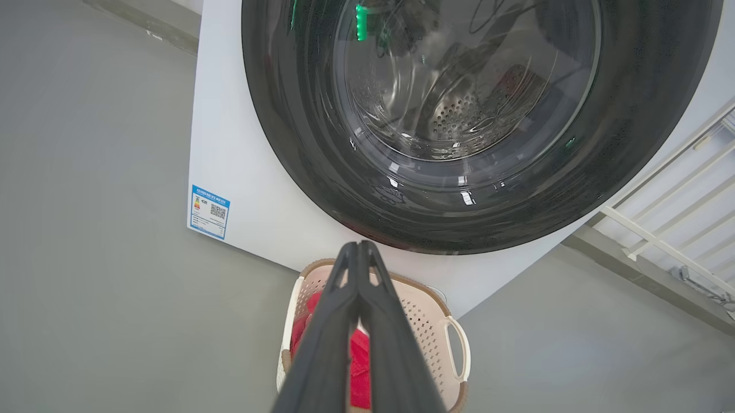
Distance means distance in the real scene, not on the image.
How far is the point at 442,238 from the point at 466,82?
20.8 cm

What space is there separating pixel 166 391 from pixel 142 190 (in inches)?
15.30

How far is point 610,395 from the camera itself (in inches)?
26.92

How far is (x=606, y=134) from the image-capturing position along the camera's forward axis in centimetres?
29.6

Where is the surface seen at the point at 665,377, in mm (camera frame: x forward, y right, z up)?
(844, 975, -575)

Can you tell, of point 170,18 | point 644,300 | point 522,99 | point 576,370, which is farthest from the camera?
point 644,300

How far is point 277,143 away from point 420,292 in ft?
1.198

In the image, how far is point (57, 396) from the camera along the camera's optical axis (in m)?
0.312

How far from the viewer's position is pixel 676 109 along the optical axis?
0.262 m

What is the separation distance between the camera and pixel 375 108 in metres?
0.366

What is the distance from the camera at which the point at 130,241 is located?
1.587ft

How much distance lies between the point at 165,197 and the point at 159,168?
8.9 centimetres

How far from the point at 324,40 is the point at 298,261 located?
15.15 inches

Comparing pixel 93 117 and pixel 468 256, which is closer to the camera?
pixel 468 256

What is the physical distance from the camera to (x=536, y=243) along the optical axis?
43.9cm

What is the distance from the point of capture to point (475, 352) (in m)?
0.610

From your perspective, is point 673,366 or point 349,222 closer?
point 349,222

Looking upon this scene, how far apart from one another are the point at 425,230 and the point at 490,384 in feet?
1.343

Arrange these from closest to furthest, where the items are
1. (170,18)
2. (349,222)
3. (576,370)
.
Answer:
(349,222), (576,370), (170,18)

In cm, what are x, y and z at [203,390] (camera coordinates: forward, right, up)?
(38.2, -22.5, -26.5)

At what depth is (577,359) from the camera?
0.730 m

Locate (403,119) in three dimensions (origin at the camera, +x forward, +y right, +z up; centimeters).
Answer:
(37.5, 5.1, 10.7)

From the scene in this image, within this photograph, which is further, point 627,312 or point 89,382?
point 627,312
